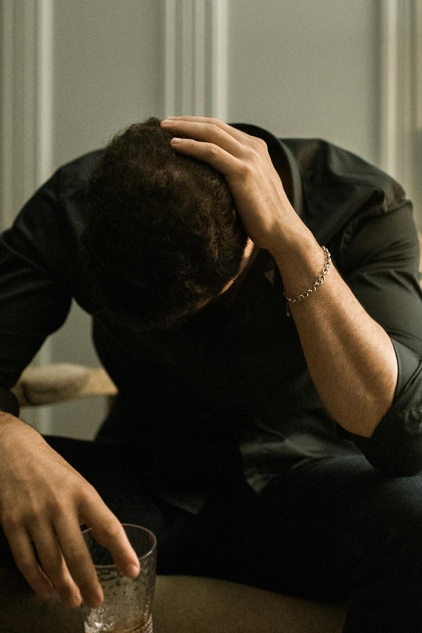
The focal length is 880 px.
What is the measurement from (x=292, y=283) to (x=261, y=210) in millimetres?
92

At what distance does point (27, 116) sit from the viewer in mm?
2249

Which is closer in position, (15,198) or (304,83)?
(304,83)

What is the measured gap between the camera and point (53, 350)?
2.22 m

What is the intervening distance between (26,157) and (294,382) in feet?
4.08

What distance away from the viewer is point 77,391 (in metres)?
1.55

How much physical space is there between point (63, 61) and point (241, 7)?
1.72 ft

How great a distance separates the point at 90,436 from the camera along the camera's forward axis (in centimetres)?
218

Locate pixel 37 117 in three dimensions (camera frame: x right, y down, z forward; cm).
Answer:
(-44, -51, 223)

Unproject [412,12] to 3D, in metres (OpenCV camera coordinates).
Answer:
(0.38, -0.57, 1.67)

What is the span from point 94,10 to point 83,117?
0.26 metres

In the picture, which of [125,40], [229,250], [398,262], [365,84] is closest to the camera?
[229,250]

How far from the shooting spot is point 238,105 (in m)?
1.93

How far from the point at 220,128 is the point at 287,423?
1.57ft

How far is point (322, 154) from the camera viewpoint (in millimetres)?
1318

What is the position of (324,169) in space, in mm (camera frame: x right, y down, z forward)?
(165, -214, 1291)

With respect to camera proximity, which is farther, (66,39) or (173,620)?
(66,39)

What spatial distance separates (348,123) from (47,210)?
734 mm

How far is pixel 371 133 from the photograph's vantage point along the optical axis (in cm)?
175

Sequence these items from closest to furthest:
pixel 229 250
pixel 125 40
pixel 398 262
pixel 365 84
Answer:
1. pixel 229 250
2. pixel 398 262
3. pixel 365 84
4. pixel 125 40

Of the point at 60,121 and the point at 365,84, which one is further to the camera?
the point at 60,121

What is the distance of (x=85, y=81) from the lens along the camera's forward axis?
2164 millimetres

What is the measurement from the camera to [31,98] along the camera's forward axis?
7.36ft
